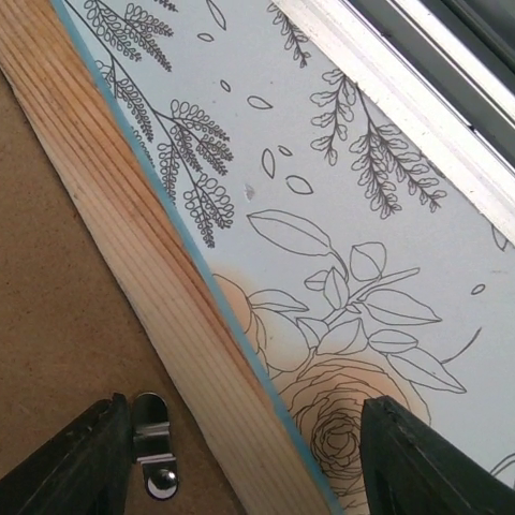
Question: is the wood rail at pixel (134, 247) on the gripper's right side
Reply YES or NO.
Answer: NO

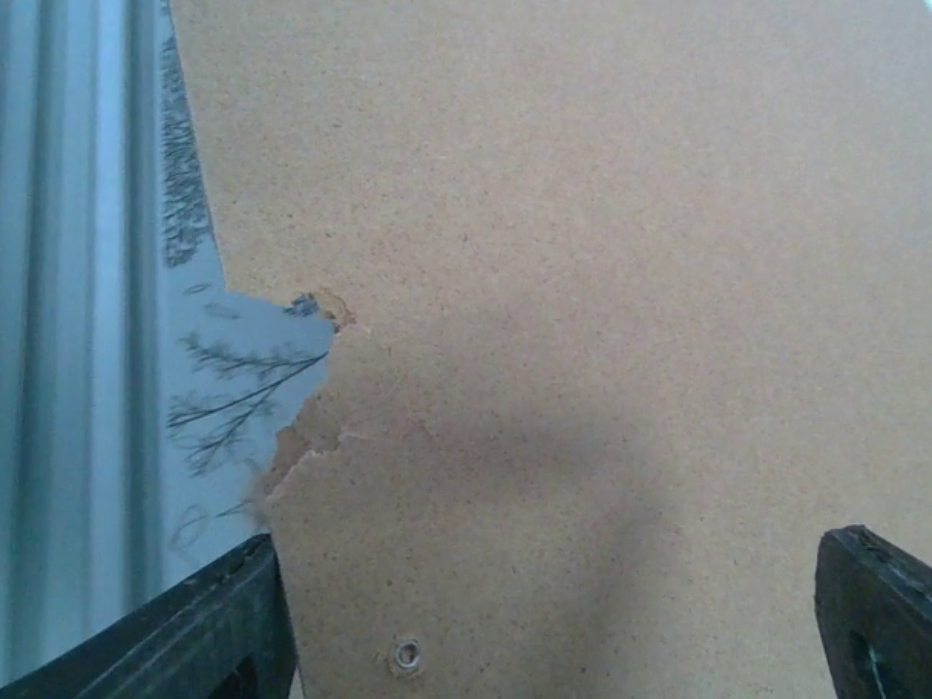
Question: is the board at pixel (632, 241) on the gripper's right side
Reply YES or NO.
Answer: YES

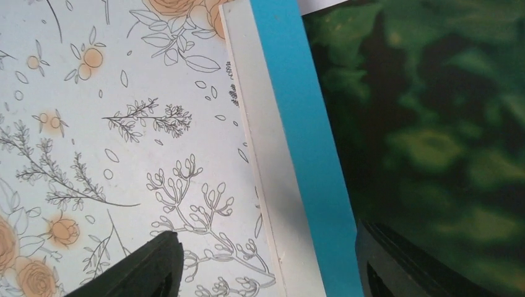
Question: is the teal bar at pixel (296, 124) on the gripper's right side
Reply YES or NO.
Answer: YES

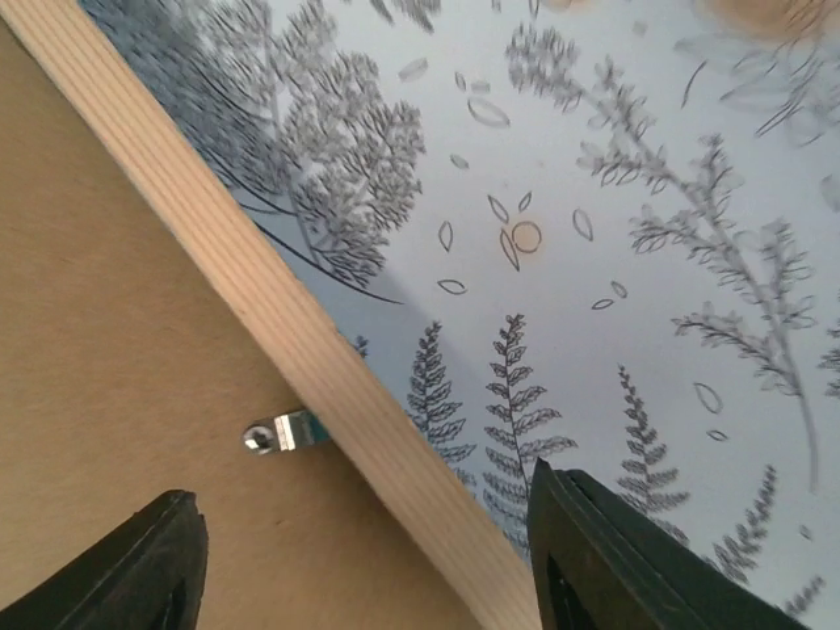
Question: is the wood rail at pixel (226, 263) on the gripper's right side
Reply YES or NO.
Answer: NO

